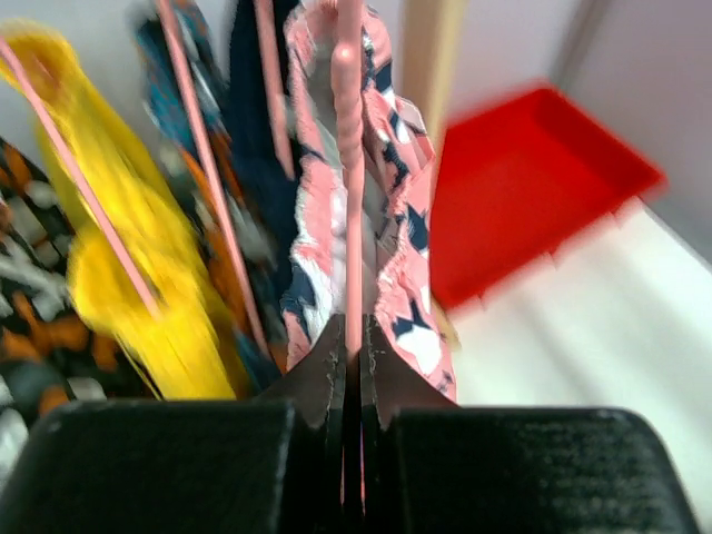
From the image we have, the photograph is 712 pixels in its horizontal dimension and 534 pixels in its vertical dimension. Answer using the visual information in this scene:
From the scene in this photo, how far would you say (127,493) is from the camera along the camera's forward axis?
0.030m

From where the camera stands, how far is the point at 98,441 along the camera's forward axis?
1.26 inches

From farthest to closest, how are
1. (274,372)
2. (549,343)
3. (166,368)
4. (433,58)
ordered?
(549,343)
(433,58)
(274,372)
(166,368)

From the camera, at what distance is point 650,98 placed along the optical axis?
0.734m

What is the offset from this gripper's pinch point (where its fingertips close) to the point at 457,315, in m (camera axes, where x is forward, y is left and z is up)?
(0.452, -0.137, -0.050)

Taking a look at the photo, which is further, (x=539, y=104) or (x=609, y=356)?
(x=539, y=104)

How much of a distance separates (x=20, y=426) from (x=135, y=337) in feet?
0.316

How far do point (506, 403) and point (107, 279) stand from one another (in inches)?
19.51

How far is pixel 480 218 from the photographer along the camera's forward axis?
71.9 centimetres

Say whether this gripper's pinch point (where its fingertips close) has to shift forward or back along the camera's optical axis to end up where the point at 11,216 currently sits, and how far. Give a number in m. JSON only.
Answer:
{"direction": "forward", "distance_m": 0.166}

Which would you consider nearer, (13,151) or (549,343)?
(13,151)

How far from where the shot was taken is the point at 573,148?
0.787 m

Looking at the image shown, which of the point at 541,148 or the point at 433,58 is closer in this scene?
the point at 433,58

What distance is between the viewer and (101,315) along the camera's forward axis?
17.3 cm

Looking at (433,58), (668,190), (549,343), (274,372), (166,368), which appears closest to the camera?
(166,368)

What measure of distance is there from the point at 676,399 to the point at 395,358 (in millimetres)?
646

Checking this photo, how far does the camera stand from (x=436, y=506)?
29mm

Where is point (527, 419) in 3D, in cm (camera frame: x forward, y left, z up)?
(3.3, -1.3, -1.2)

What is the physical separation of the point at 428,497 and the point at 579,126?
87.3cm

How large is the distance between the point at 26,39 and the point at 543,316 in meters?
0.621

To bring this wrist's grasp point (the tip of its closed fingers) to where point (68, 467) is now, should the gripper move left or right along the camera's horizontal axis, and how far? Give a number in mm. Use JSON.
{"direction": "left", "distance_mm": 19}

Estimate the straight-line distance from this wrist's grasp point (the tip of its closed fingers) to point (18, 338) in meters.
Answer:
0.215

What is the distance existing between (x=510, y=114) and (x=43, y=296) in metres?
0.785

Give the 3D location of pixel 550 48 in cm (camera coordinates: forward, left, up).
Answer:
(85.1, -37.4, 42.9)

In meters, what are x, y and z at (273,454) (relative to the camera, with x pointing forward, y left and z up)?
(0.033, 0.007, -0.015)

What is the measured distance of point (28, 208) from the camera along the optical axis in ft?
1.103

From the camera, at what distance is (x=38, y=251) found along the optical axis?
310mm
